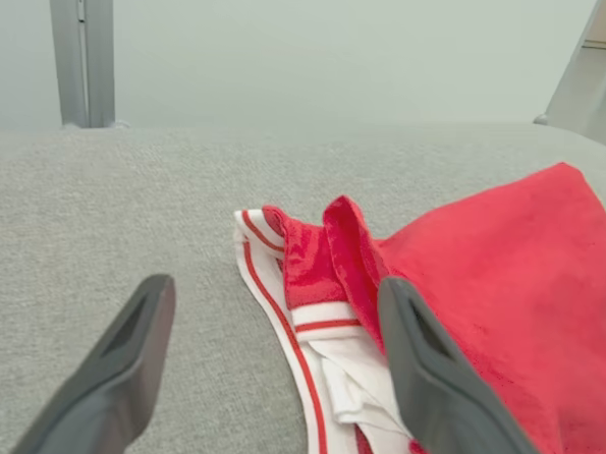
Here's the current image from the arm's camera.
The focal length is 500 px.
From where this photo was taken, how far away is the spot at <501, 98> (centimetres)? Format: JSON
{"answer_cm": 109.5}
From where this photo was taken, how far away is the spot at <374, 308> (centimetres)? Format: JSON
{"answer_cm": 22.5}
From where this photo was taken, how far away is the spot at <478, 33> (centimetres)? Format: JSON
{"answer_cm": 96.7}
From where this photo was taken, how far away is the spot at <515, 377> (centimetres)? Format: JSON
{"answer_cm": 16.2}
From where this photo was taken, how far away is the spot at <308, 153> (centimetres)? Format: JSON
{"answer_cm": 41.7}
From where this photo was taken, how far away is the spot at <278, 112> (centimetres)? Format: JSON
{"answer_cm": 84.2}
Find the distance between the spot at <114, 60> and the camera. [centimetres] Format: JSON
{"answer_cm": 67.6}
